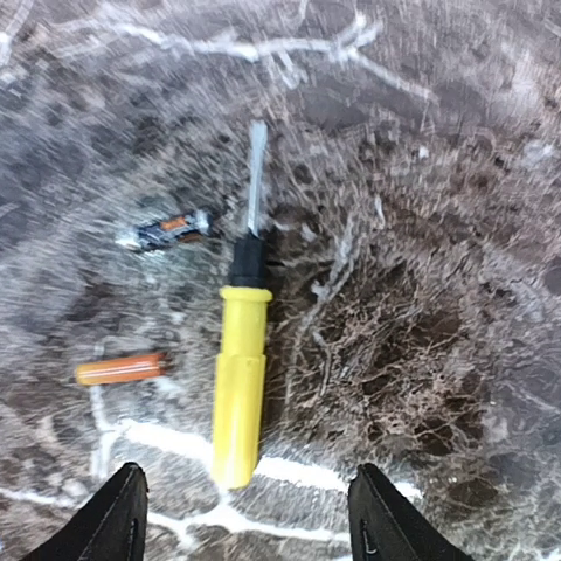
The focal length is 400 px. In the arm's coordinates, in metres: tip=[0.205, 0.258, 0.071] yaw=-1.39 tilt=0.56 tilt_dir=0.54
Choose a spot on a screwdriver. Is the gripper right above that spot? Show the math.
Screwdriver: pixel (240, 368)
Going straight down, the gripper lands at: (284, 419)
Error right in the image ~ -0.015 m
Error up in the image ~ 0.024 m
Image right, in the arm's axes = (cos(yaw), sin(yaw)) = (cos(-1.39), sin(-1.39)) = (0.180, -0.984)
Image up, in the arm's axes = (-sin(yaw), cos(yaw)) = (0.984, 0.180)
Move = error right * image right + error up * image up = -0.015 * (0.180, -0.984) + 0.024 * (0.984, 0.180) = (0.021, 0.019) m
Target = tip + move = (0.205, 0.258) + (0.021, 0.019) = (0.226, 0.277) m
Length of the move = sqrt(0.021**2 + 0.019**2) = 0.028 m
Lined up (within 0.02 m)? 0.028 >= 0.02, so no
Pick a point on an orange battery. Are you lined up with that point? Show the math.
Orange battery: pixel (144, 367)
Going straight down, the gripper lands at: (284, 419)
Error right in the image ~ -0.058 m
Error up in the image ~ 0.021 m
Image right, in the arm's axes = (cos(yaw), sin(yaw)) = (cos(-1.39), sin(-1.39)) = (0.180, -0.984)
Image up, in the arm's axes = (-sin(yaw), cos(yaw)) = (0.984, 0.180)
Move = error right * image right + error up * image up = -0.058 * (0.180, -0.984) + 0.021 * (0.984, 0.180) = (0.010, 0.061) m
Target = tip + move = (0.205, 0.258) + (0.010, 0.061) = (0.215, 0.319) m
Length of the move = sqrt(0.010**2 + 0.061**2) = 0.062 m
Lined up (within 0.02 m)? 0.062 >= 0.02, so no
